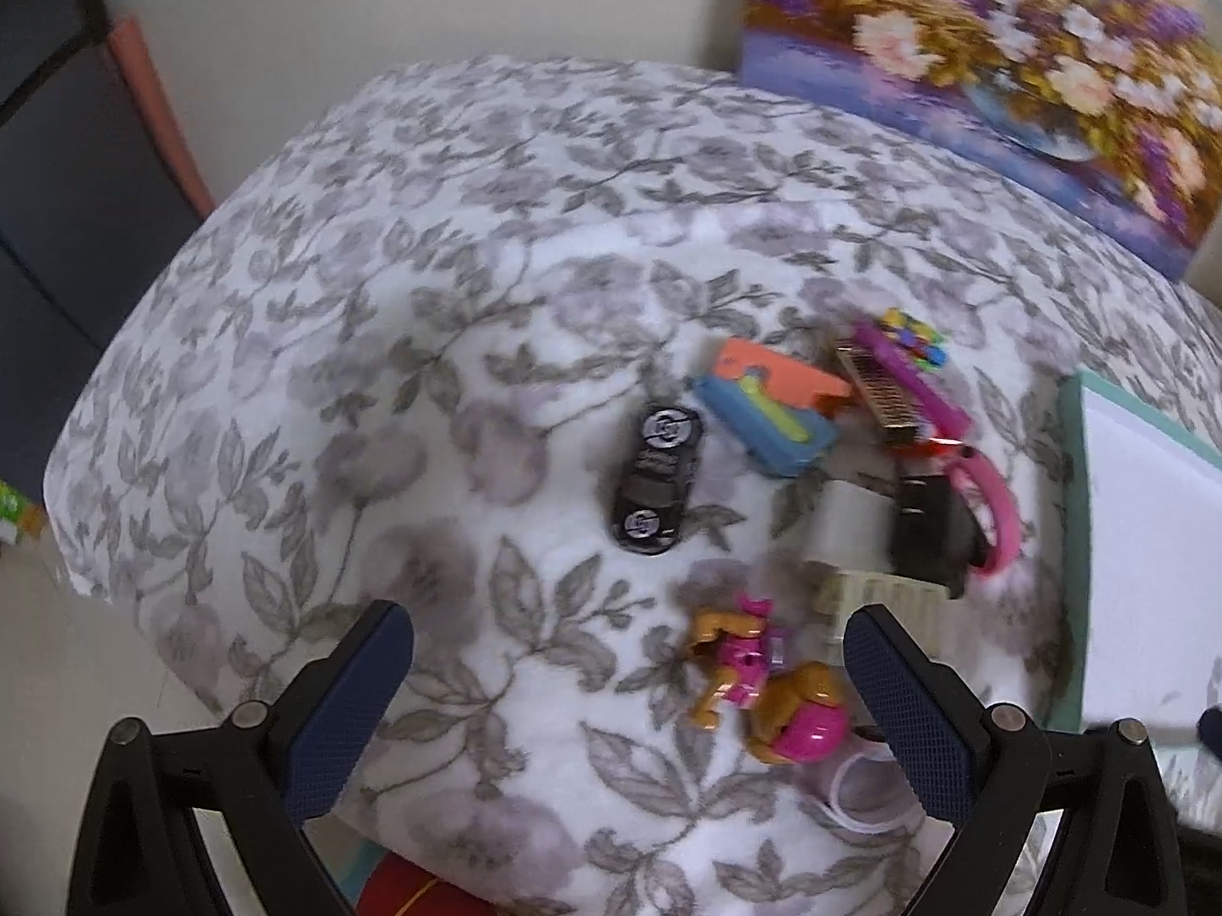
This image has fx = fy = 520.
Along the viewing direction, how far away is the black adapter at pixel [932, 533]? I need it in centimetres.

17.8 cm

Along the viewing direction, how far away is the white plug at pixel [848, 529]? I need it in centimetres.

20.2 cm

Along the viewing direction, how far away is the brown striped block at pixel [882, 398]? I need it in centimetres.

22.2 cm

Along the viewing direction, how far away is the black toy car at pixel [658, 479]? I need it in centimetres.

21.8 cm

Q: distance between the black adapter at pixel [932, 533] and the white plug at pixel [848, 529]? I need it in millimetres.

37 mm

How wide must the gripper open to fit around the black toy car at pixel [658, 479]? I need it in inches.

1.2 in

